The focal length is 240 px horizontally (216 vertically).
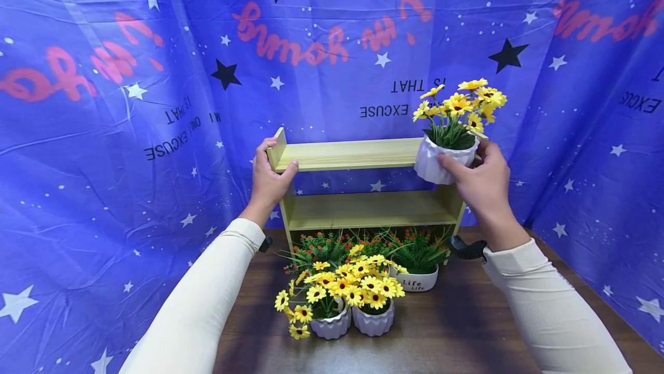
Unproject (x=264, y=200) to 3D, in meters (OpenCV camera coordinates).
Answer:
(-0.120, 0.028, 0.438)

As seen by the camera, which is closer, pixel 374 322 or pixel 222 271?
pixel 222 271

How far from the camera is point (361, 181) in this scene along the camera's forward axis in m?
0.696

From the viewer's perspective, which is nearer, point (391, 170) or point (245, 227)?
point (245, 227)

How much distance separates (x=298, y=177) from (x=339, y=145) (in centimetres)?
18.1

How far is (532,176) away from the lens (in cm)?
67.4

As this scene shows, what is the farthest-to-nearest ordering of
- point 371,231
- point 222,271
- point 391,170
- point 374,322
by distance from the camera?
point 391,170, point 371,231, point 374,322, point 222,271

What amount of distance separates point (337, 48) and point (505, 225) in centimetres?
47.1

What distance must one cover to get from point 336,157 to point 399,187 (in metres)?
0.281

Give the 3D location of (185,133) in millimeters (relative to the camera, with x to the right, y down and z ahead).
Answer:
(-321, -130, 534)

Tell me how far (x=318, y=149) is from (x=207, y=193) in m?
0.348

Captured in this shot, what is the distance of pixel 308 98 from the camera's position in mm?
554

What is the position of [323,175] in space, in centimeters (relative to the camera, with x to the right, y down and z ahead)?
(-2.4, -3.6, 68.6)

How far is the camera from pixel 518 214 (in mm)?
760

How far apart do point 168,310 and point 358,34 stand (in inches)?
23.34

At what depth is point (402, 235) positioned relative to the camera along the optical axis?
59.2cm

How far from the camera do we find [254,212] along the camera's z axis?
1.389ft

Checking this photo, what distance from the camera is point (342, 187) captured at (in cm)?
71.0

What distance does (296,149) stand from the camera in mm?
571

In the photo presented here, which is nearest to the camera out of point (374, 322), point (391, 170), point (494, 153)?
point (494, 153)

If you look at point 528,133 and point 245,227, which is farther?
point 528,133

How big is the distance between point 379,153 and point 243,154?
37.7 centimetres

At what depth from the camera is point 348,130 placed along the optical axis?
0.609m
